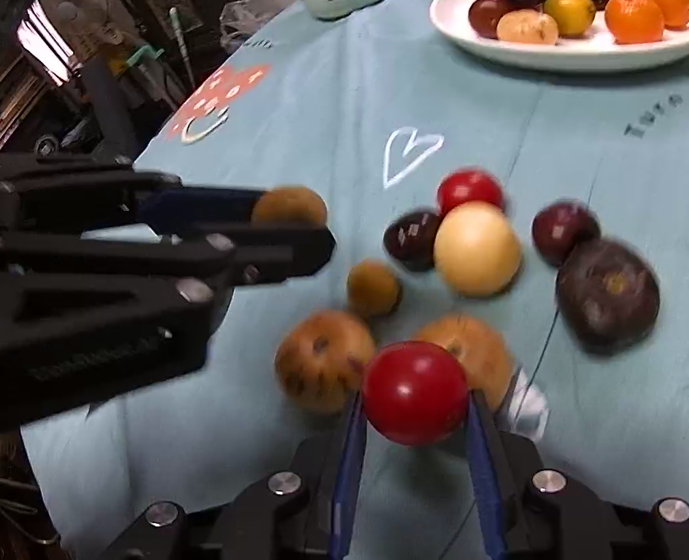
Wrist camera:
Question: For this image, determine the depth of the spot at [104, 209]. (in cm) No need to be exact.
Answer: 13 cm, roughly.

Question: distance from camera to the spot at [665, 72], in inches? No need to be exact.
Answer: About 8 in.

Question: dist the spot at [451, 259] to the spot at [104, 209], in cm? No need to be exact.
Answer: About 14 cm apart.

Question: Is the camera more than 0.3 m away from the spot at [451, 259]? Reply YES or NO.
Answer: NO

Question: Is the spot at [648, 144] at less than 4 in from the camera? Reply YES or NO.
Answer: NO

